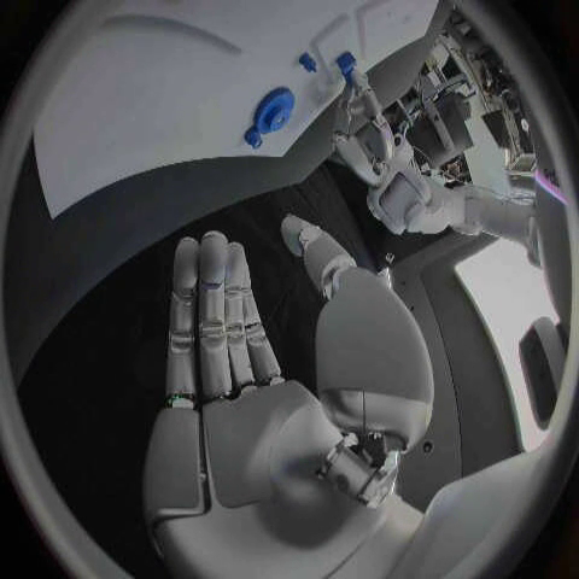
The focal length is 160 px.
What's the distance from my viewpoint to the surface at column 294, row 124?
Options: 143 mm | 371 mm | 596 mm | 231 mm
231 mm
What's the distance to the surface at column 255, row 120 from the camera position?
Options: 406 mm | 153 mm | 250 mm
153 mm
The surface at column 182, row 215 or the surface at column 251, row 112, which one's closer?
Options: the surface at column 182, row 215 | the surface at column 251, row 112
the surface at column 251, row 112
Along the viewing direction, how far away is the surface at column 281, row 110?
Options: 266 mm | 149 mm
149 mm
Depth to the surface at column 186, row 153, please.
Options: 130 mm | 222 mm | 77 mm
130 mm
